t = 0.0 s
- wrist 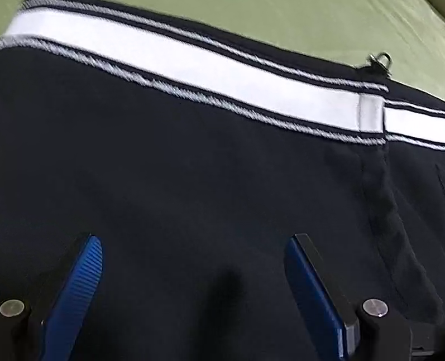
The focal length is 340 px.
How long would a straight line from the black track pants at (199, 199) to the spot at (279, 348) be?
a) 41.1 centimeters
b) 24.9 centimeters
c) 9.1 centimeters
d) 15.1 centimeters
c
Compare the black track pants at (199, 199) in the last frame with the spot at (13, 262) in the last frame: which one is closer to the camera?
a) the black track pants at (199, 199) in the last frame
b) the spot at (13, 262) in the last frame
b
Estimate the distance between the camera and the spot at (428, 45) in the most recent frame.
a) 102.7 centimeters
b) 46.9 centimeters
b
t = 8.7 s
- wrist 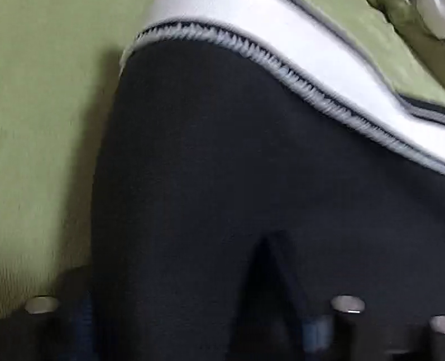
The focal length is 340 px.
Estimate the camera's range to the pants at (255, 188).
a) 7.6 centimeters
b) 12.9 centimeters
b
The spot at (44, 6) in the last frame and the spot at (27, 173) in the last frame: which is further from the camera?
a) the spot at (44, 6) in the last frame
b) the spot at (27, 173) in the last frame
a
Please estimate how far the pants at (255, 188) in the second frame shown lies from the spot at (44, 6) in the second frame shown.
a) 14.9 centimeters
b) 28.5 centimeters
a
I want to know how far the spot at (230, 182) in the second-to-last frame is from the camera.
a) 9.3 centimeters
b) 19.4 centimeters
b
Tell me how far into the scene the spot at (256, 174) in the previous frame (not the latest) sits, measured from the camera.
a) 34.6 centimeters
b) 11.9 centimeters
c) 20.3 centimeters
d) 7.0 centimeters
c
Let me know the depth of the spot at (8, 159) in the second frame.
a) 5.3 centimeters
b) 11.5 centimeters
b
